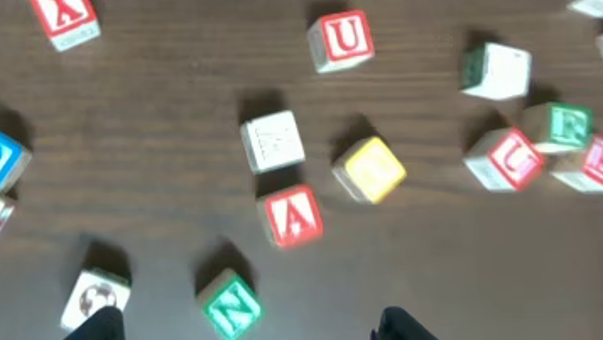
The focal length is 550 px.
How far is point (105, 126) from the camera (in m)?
0.347
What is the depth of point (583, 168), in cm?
36.4
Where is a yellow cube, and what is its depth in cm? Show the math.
Position in the image: (370, 171)
Edge pixels: (350, 149), (389, 192)
Apparent span = sqrt((389 - 350)^2 + (192 - 149)^2) = 58 px
Actual span: about 3.6 cm
Distance from the camera = focal length * actual span / apparent span = 550 * 3.6 / 58 = 34.1 cm
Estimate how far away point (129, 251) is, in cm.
34.2
